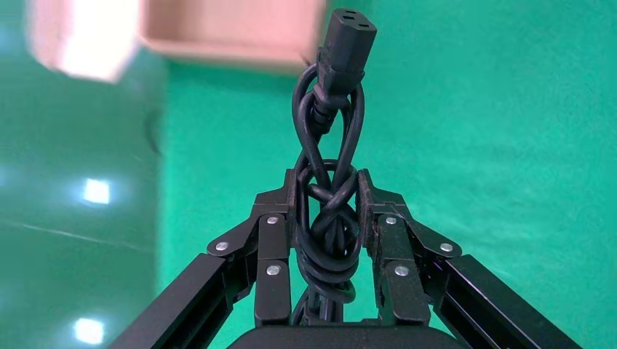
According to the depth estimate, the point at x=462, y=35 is 30 centimetres from the camera.
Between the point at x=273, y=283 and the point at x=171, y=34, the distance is 35 centimetres.
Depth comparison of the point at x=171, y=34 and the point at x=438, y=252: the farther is the point at x=171, y=34.
